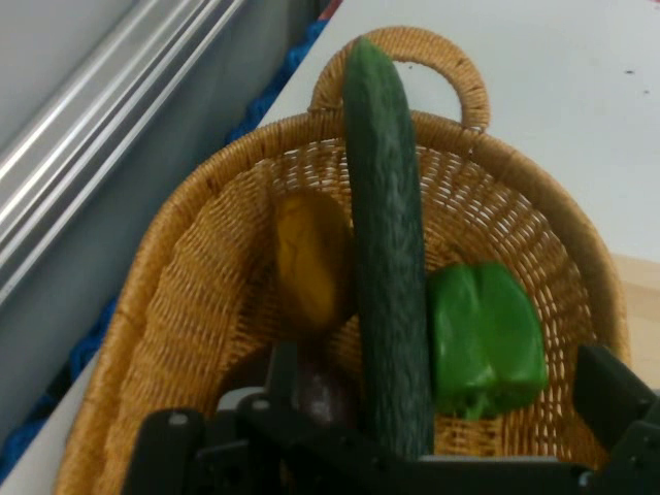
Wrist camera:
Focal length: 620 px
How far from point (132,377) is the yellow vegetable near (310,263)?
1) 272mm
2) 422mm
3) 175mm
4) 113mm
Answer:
4
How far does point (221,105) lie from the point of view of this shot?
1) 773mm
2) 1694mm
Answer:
1
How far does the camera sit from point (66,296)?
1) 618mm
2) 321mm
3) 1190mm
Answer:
1
